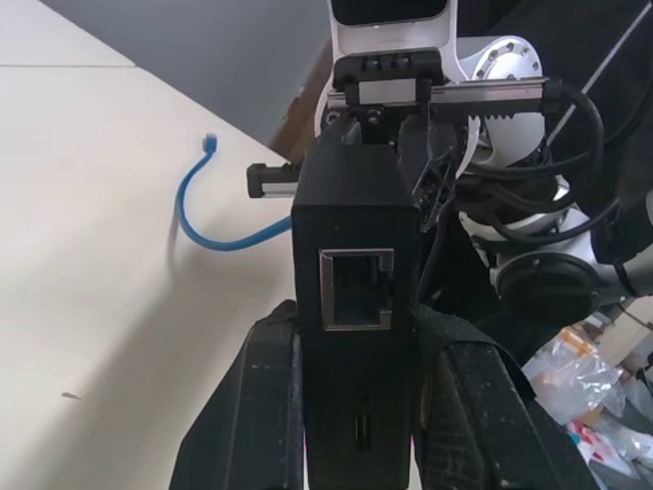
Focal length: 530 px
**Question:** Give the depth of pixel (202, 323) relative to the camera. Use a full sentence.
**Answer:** In this image, the depth of pixel (202, 323) is roughly 275 millimeters.

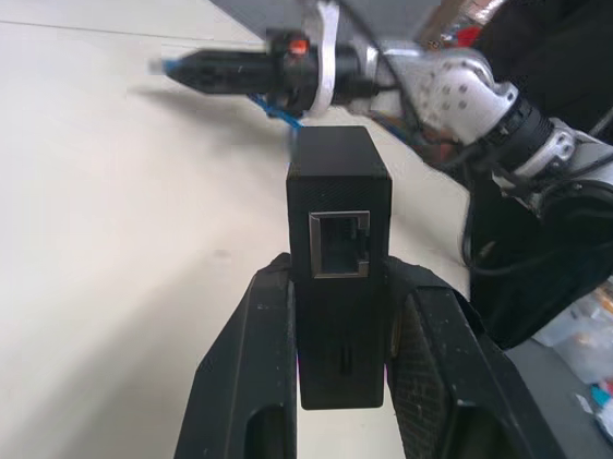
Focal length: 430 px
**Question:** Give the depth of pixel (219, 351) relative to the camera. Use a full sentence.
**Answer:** In this image, the depth of pixel (219, 351) is roughly 67 millimeters.

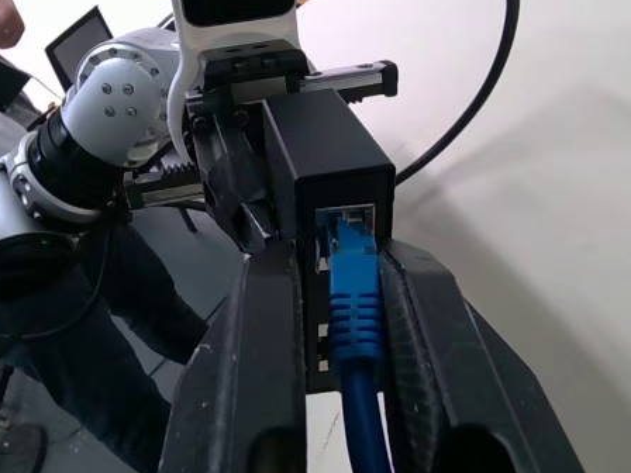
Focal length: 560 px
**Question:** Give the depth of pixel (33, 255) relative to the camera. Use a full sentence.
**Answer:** In this image, the depth of pixel (33, 255) is roughly 322 millimeters.

